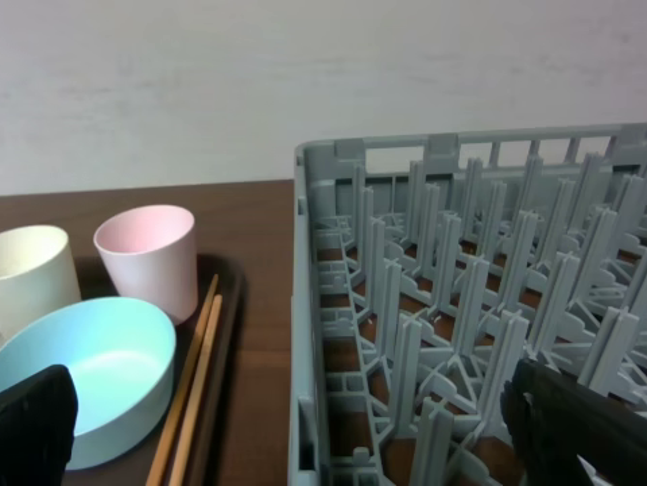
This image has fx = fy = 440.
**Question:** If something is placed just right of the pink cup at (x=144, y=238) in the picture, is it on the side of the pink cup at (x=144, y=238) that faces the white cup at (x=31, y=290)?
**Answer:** no

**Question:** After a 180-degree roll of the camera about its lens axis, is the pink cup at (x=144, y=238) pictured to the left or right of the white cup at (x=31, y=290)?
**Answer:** left

